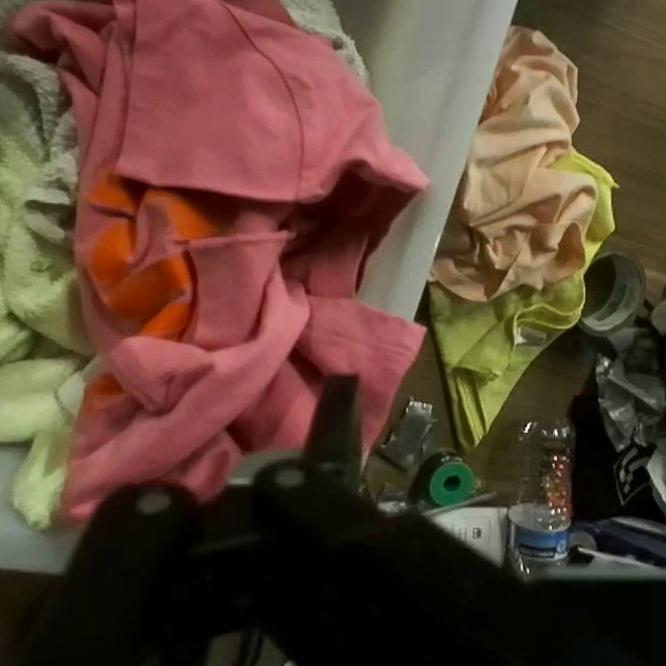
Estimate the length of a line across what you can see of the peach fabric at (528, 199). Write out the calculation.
Actual size ~ 21.5 cm
Edge pixels: (498, 294), (572, 64)
Size in pixels = sqrt((572 - 498)**2 + (294 - 64)**2) = 242 px
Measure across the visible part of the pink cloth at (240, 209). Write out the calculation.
Actual size ~ 15.1 cm
Edge pixels: (76, 228), (420, 190)
Size in pixels = sqrt((420 - 76)**2 + (228 - 190)**2) = 346 px
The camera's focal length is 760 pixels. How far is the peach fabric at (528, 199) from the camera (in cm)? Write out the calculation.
Distance = focal length * actual size / size in pixels = 760 * 21.5 / 242 = 67.5 cm
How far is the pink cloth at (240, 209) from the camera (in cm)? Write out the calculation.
Distance = focal length * actual size / size in pixels = 760 * 15.1 / 346 = 33.2 cm
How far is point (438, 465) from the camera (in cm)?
76.1
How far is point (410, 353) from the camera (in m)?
0.318
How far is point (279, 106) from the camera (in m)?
0.329
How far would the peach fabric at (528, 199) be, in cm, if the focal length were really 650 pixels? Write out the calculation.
Distance = focal length * actual size / size in pixels = 650 * 21.5 / 242 = 57.7 cm
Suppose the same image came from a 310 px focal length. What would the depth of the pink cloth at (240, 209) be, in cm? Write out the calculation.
Distance = focal length * actual size / size in pixels = 310 * 15.1 / 346 = 13.5 cm
